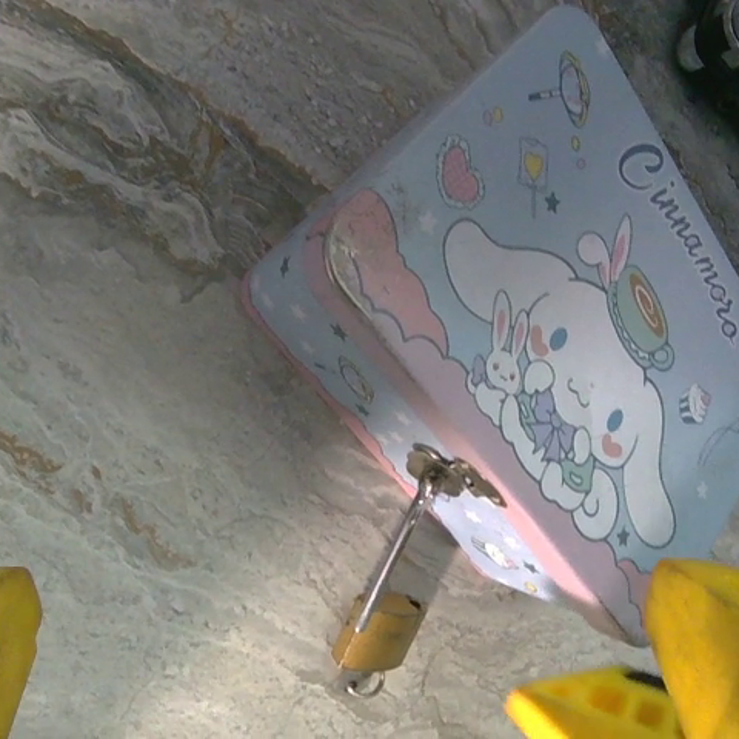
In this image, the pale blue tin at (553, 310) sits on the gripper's right.
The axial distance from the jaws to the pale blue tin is 10.1 centimeters.
